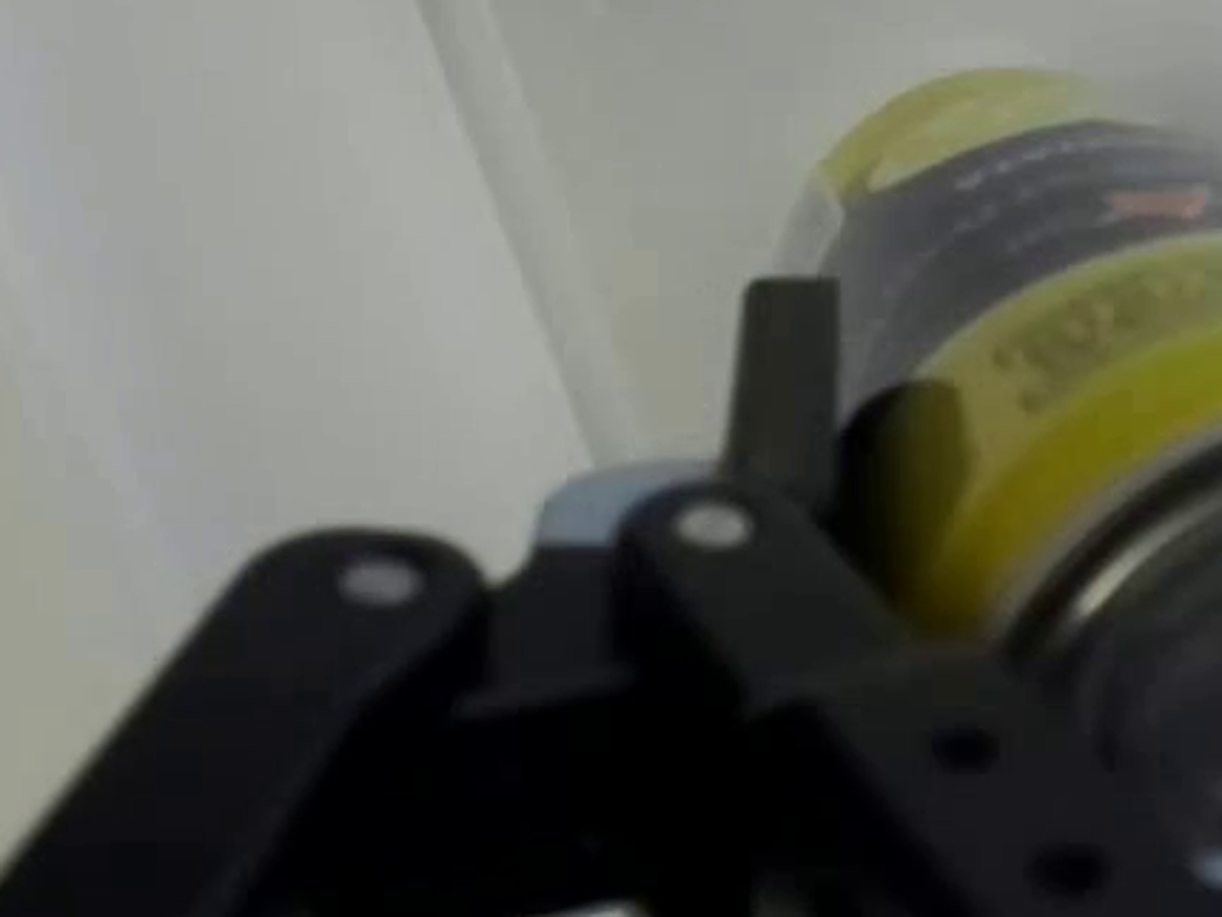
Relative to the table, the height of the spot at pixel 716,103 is 0.0 cm.
